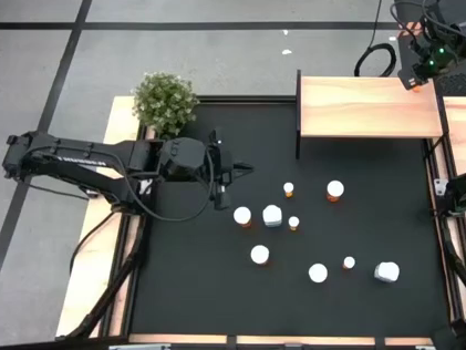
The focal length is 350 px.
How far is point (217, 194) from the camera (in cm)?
75.7
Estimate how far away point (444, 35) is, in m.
0.760
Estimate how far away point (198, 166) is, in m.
0.739
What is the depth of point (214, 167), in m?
0.724
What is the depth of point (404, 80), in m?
0.896
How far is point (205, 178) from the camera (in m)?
0.756
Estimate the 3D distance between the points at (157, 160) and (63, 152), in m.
0.176
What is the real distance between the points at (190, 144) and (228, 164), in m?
0.090
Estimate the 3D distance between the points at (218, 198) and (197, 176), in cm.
6.5
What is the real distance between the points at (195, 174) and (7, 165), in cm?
37.2
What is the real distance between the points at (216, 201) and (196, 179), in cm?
6.2
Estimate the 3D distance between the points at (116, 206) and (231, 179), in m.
0.359
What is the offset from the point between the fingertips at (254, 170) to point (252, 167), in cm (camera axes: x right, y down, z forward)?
-0.2, -0.6, -0.7
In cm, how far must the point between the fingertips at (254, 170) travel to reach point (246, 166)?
2.6
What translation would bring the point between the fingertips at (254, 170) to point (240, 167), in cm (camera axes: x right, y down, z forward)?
-3.0, -0.6, -1.1
